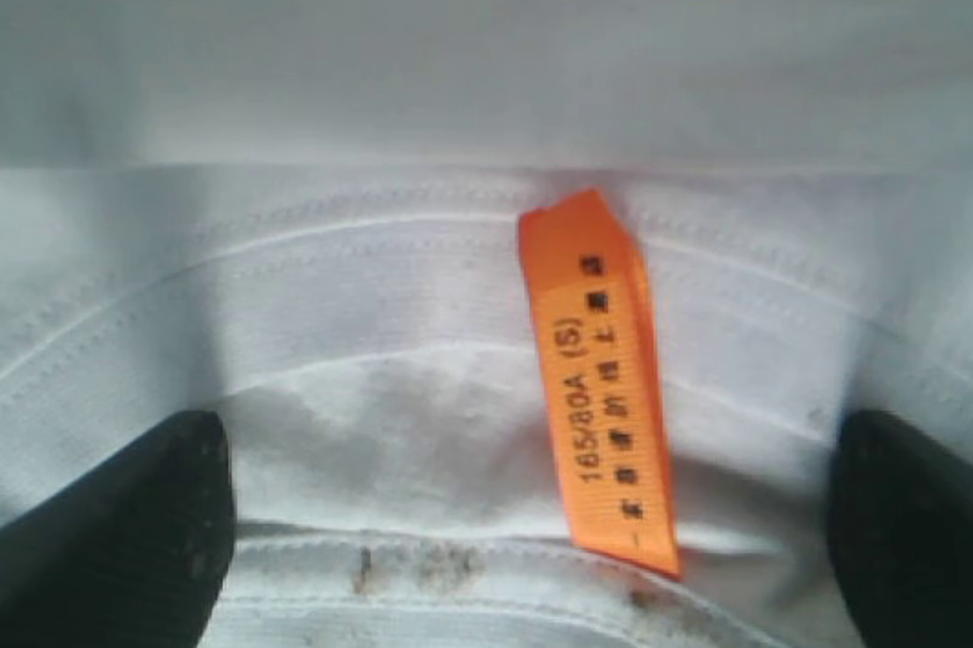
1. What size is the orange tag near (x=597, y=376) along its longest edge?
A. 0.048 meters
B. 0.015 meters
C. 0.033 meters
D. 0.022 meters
A.
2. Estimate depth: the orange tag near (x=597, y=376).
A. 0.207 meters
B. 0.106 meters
B.
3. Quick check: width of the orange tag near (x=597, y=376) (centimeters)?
1.4 centimeters
